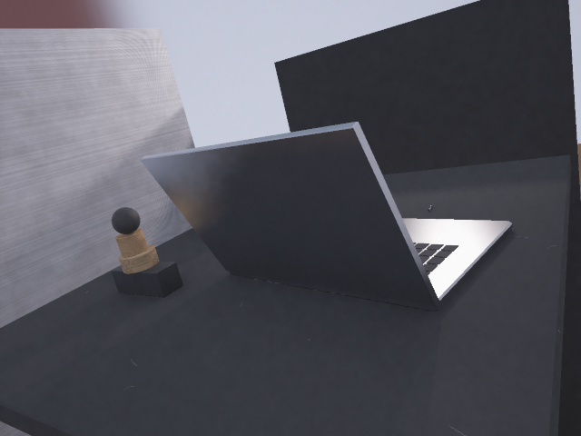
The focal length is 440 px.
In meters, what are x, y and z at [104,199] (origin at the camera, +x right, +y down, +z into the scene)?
(-0.465, -0.047, 1.102)

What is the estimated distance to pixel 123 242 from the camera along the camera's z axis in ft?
2.082

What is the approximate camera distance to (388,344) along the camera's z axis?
0.392 m

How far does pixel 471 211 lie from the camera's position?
26.50 inches

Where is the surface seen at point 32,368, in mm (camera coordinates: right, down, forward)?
(-299, 174, 510)

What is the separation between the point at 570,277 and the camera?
108.9 centimetres

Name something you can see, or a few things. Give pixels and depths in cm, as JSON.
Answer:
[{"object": "cylinder", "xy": [132, 243], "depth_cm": 63.6}, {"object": "block", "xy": [149, 280], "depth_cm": 63.0}, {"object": "laptop", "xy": [320, 218], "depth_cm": 42.4}]

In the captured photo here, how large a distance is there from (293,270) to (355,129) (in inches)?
9.75

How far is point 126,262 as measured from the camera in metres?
0.634

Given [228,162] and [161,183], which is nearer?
[228,162]

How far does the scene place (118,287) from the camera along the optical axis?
0.684 metres

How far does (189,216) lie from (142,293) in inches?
6.13

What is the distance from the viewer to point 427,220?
64.5cm

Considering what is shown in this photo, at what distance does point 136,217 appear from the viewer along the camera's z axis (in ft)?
2.087

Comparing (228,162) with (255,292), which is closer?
(228,162)

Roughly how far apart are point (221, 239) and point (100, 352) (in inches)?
7.69

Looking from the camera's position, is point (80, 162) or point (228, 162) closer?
point (228, 162)

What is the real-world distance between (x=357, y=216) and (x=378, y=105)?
2.869 feet
